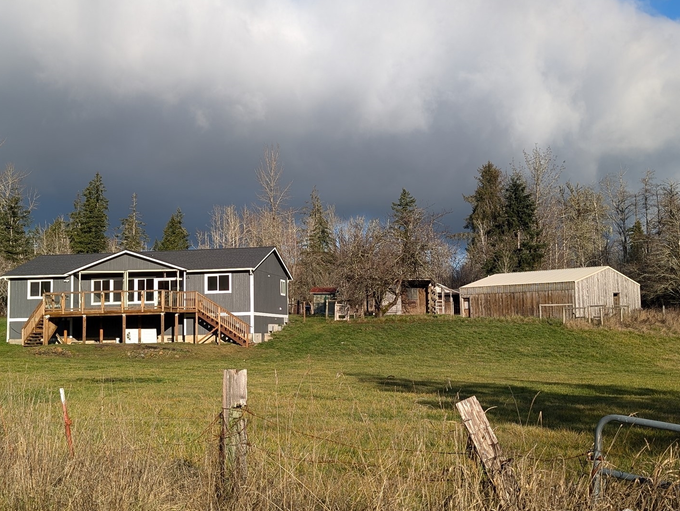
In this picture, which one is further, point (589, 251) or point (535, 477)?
point (589, 251)

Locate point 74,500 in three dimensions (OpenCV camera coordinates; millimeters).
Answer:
(-2165, 2005, 5312)

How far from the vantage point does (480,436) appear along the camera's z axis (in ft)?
15.2

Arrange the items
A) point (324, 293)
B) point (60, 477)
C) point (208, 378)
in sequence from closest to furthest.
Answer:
point (60, 477) < point (208, 378) < point (324, 293)

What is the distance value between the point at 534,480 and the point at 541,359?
28380 millimetres

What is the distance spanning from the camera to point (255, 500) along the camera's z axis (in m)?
5.30

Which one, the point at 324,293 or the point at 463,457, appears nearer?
the point at 463,457

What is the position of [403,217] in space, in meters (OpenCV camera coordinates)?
(5.05, -3.06, 52.36)

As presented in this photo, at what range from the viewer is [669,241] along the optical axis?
55578 mm

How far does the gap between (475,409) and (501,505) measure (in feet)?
2.21

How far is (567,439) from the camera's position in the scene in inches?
391

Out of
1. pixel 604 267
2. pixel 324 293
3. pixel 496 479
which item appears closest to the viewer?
pixel 496 479

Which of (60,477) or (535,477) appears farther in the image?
(60,477)

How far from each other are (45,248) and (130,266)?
43794mm

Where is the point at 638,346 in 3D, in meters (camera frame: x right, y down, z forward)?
(15.30, 4.69, 33.81)

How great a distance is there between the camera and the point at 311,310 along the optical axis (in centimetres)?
6307

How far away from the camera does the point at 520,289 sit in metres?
47.8

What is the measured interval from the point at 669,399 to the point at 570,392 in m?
2.35

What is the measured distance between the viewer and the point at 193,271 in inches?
1554

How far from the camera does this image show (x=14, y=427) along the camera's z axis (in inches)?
299

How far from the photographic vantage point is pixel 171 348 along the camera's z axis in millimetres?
32637

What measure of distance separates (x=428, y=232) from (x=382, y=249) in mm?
4473

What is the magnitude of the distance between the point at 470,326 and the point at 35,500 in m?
37.0
